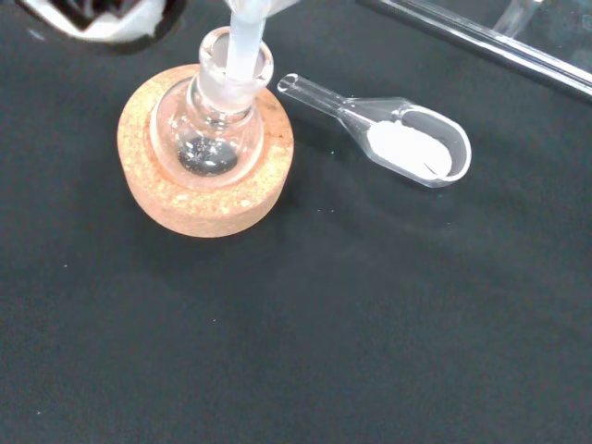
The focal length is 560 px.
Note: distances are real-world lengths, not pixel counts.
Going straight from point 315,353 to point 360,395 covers 2.7 centimetres.
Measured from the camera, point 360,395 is 25.7 centimetres away.
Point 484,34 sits 34.1 centimetres from the camera.
